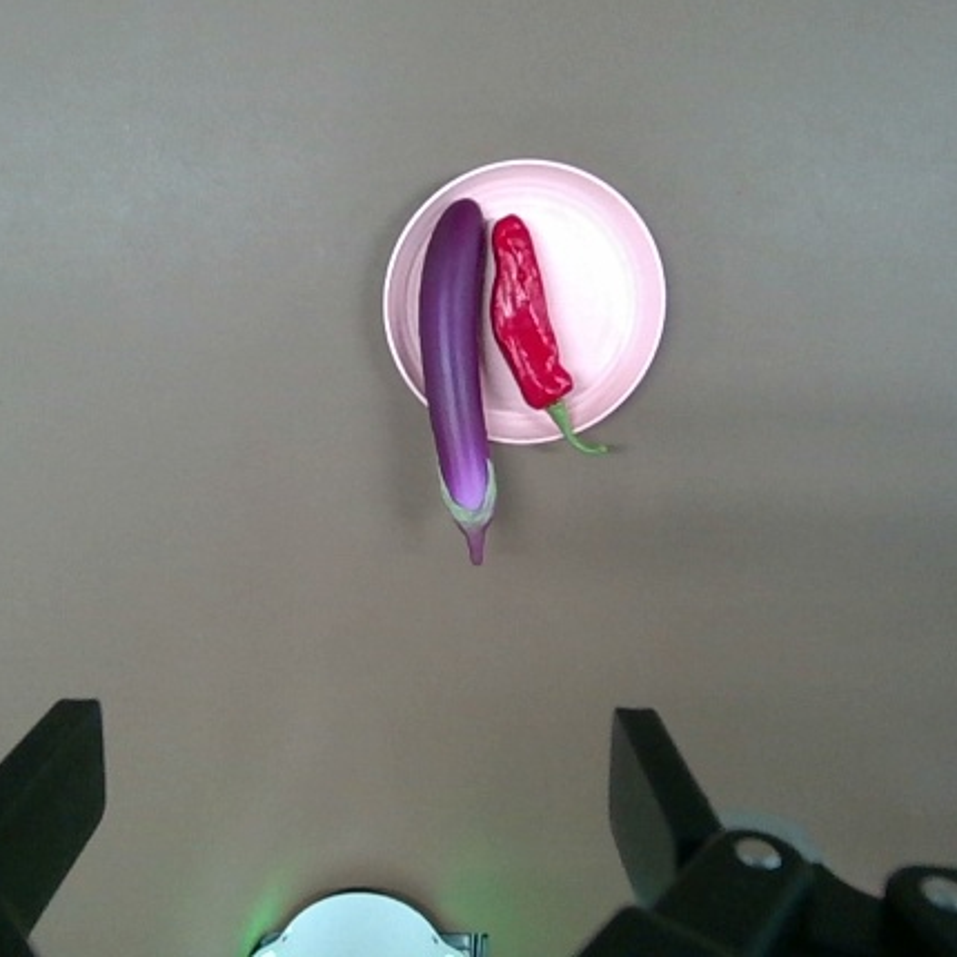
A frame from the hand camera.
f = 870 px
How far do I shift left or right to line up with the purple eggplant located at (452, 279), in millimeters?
37mm right to line up with the purple eggplant located at (452, 279).
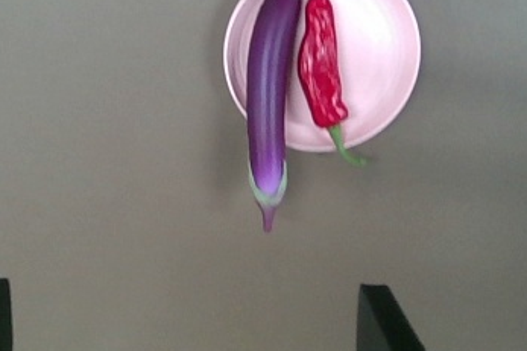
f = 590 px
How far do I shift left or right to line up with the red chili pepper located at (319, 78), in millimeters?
105mm right to line up with the red chili pepper located at (319, 78).
